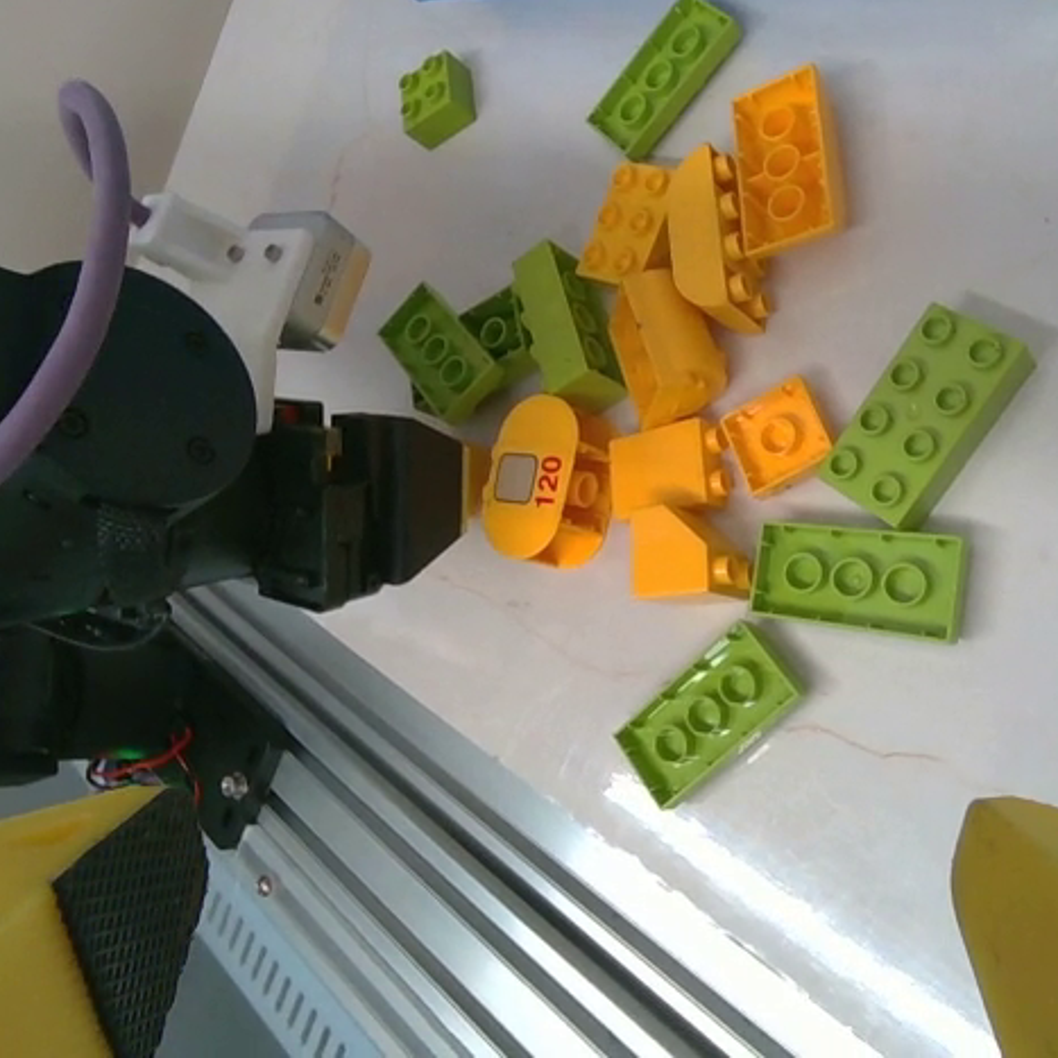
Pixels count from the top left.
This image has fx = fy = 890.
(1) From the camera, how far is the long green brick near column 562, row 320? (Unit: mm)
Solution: Approximately 339 mm.
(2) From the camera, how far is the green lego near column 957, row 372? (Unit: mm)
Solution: Approximately 262 mm.
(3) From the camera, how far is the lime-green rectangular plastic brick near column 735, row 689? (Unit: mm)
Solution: Approximately 299 mm.
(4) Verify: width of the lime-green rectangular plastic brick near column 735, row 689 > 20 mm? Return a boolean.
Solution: true
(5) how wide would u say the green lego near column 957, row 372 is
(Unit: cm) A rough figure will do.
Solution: Around 3 cm, I'd say.
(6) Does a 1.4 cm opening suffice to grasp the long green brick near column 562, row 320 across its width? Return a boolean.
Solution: false
